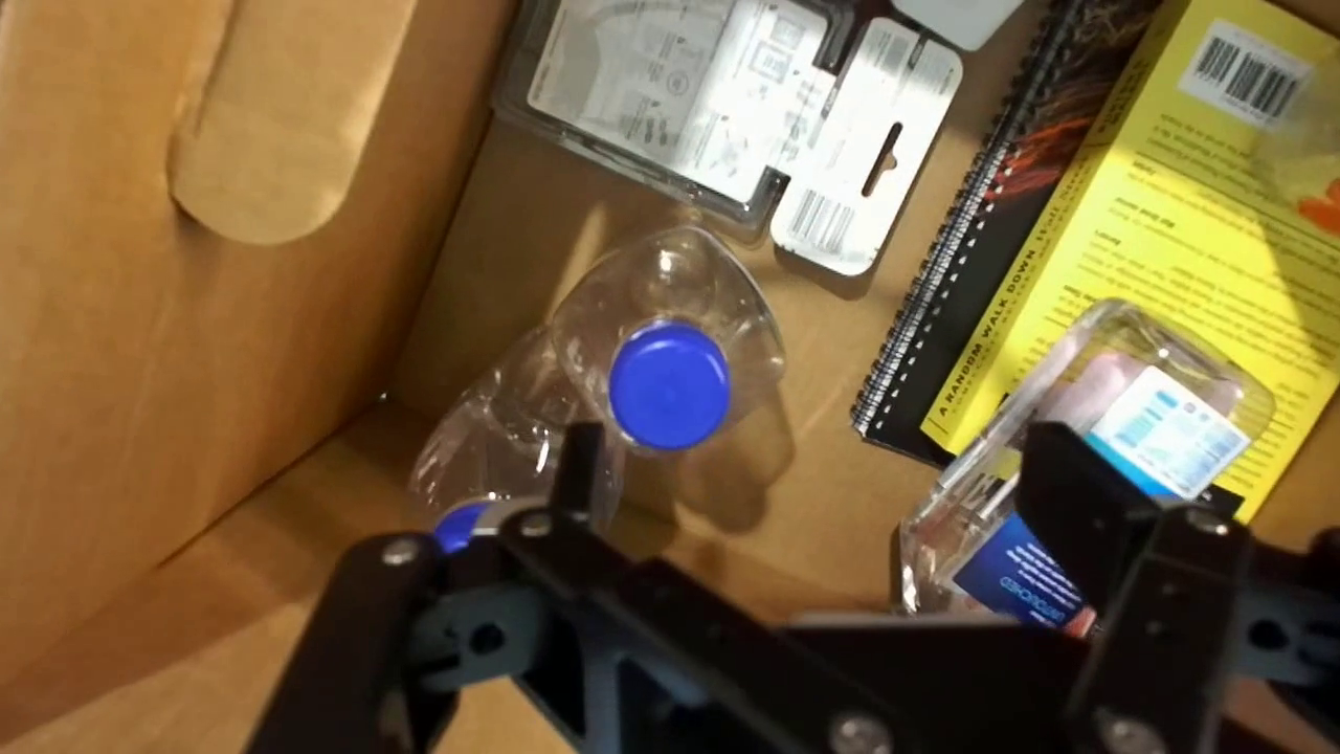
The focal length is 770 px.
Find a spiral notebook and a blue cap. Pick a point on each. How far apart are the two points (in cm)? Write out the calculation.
Spiral notebook: at (921, 315), depth ≈ 35.5 cm
Blue cap: at (670, 384), depth ≈ 19.2 cm
Gap across the image ≈ 11.9 cm
Depth gap = 35.5 - 19.2 = 16.3 cm
Straight-line distance = √(gap across the image² + depth gap²) = √(11.9² + 16.3²) = 20.2 cm
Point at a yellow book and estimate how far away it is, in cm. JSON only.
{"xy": [1183, 241], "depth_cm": 31.1}
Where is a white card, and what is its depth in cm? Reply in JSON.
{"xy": [670, 95], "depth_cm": 32.1}
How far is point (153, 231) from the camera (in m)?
0.145
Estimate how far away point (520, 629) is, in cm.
11.5
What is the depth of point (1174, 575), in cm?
9.8
